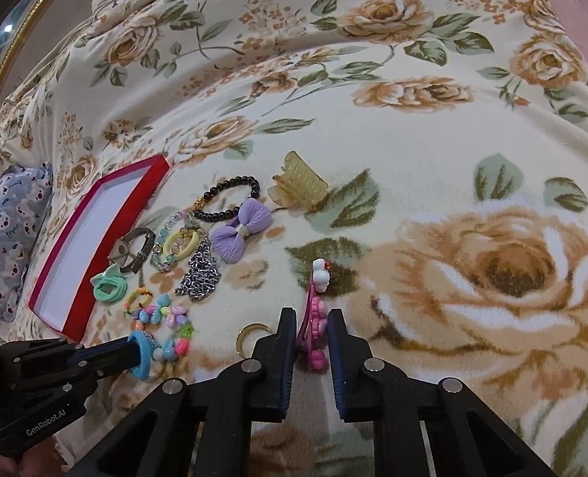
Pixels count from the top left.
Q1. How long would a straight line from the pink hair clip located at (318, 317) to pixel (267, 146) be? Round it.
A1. I get 8 inches.

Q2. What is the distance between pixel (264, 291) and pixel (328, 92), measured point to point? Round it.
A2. Close to 11 inches.

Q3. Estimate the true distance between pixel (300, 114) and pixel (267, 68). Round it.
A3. roughly 9 inches

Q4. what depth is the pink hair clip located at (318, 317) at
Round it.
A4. I'd say 5 inches.

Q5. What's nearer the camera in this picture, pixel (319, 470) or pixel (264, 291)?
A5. Pixel (319, 470) is closer to the camera.

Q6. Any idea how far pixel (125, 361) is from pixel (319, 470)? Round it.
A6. approx 5 inches

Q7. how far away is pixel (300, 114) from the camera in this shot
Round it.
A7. Maybe 12 inches.

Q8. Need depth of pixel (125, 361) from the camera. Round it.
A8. Close to 5 inches.

